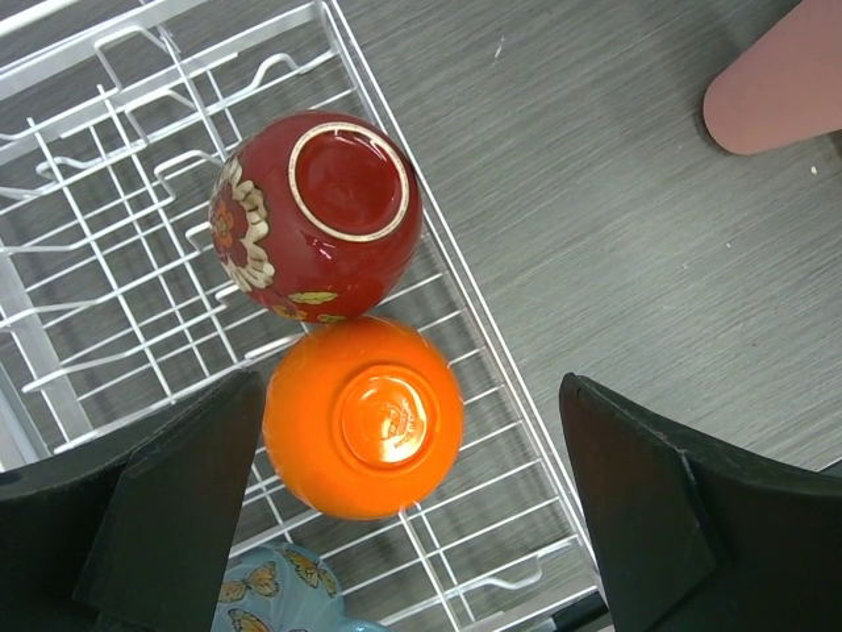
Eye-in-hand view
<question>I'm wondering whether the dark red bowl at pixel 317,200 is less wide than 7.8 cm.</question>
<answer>Nope</answer>
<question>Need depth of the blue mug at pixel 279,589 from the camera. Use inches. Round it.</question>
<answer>In this image, the depth of the blue mug at pixel 279,589 is roughly 11 in.</answer>
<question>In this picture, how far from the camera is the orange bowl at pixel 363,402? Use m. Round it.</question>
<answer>The orange bowl at pixel 363,402 appears at a camera distance of 0.25 m.</answer>
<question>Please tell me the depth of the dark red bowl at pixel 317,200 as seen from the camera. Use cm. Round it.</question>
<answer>The z-distance from the camera to the dark red bowl at pixel 317,200 is 23 cm.</answer>
